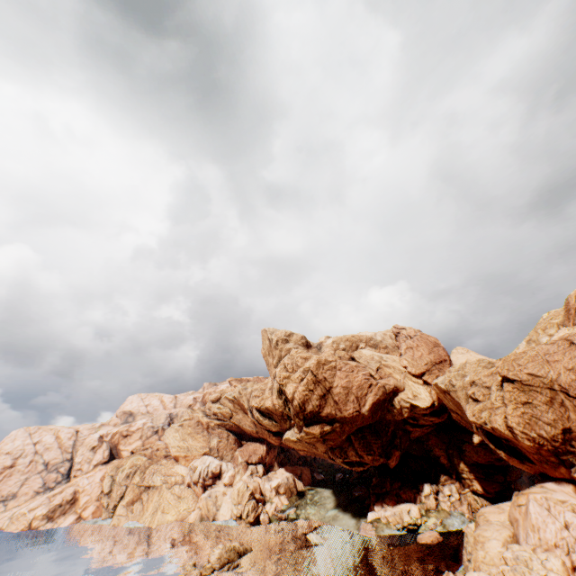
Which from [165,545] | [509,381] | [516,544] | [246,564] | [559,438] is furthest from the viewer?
[165,545]

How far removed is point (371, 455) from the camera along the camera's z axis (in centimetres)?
6022

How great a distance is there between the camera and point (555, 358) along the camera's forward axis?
34.7 m

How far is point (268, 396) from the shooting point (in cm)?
7881

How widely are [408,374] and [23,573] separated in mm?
80031

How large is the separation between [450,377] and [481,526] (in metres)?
22.9

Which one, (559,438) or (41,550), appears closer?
(559,438)

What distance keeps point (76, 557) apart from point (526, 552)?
74640 millimetres

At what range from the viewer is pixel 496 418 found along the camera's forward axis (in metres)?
36.8

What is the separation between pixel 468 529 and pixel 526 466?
1077 cm

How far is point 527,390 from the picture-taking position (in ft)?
115

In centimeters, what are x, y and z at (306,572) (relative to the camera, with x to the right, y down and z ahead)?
(273, 4213, 4259)

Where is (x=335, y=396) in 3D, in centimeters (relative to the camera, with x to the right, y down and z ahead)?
(931, 2136, 5672)

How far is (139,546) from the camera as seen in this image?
58.8 meters

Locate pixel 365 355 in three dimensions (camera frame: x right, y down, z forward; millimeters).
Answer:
(18229, 15911, 67438)

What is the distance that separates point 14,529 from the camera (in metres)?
78.1

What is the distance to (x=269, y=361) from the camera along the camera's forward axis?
7700 cm

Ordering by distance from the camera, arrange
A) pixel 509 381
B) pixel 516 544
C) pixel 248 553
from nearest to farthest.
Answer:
pixel 516 544 → pixel 509 381 → pixel 248 553

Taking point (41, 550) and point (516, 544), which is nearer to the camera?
point (516, 544)

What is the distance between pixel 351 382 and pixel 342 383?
1863 millimetres

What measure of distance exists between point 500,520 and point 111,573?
59.2m

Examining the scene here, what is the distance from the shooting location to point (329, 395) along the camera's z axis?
57.1 meters

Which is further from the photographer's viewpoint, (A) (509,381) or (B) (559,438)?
(A) (509,381)
